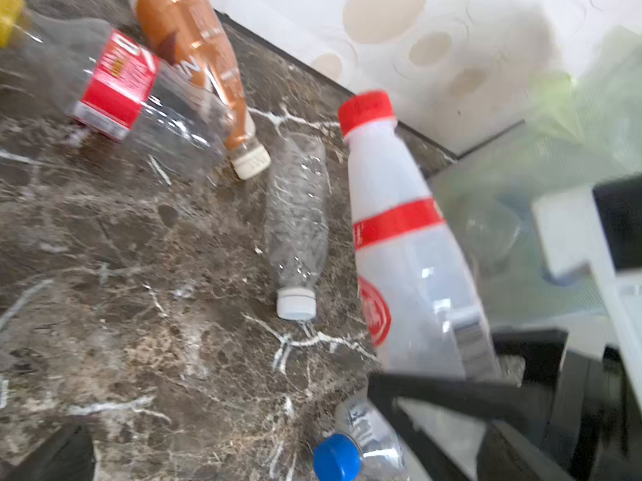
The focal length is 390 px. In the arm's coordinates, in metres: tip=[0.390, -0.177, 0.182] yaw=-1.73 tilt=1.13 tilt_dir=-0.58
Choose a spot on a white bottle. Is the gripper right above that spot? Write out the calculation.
White bottle: pixel (399, 264)
Spot straight below the gripper: (66, 455)
Error right in the picture ~ 0.091 m
Error up in the picture ~ 0.076 m
Picture right, in the arm's axes = (cos(yaw), sin(yaw)) = (cos(-1.73), sin(-1.73)) = (-0.159, -0.987)
Picture up, in the arm's axes = (-sin(yaw), cos(yaw)) = (0.987, -0.159)
Move = error right * picture right + error up * picture up = 0.091 * (-0.159, -0.987) + 0.076 * (0.987, -0.159) = (0.061, -0.102) m
New position = tip + move = (0.390, -0.177) + (0.061, -0.102) = (0.451, -0.279) m
Distance to move = sqrt(0.061**2 + (-0.102)**2) = 0.119 m
Lined up (within 0.02 m)? 0.119 >= 0.02, so no
